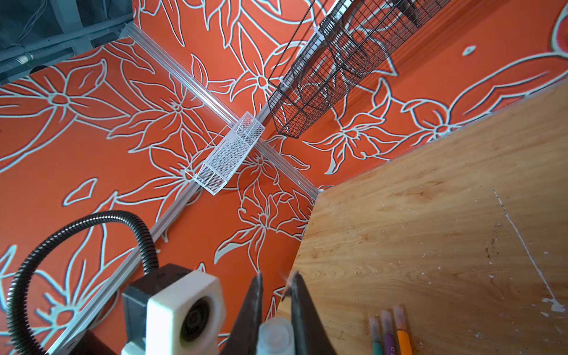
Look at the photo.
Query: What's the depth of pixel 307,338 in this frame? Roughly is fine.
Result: 2 in
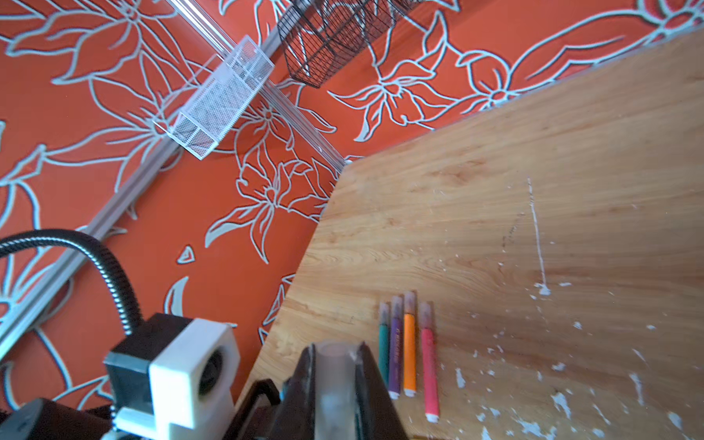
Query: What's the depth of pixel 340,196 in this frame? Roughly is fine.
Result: 31 in
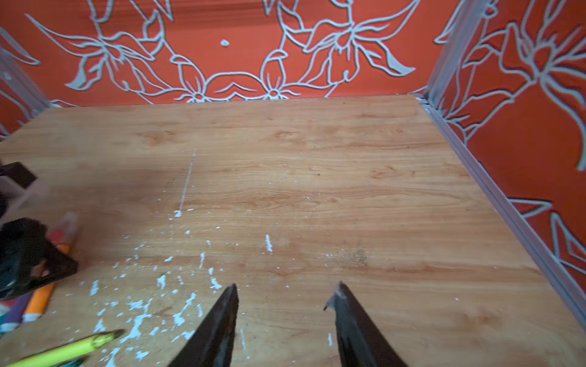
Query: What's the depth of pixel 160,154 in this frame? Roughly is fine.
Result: 19 in
